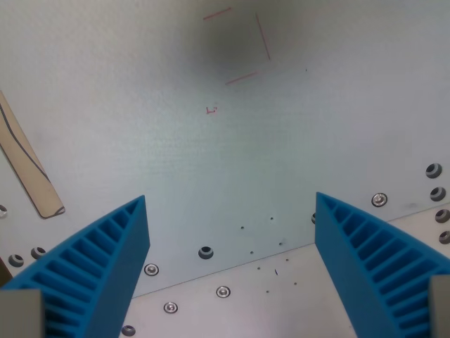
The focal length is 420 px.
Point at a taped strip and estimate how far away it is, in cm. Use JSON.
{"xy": [28, 170], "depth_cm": 34.1}
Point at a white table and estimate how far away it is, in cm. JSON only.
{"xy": [211, 163], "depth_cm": 34.3}
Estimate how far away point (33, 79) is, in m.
0.312
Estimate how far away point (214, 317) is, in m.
0.408
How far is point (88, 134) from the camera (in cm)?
33.1
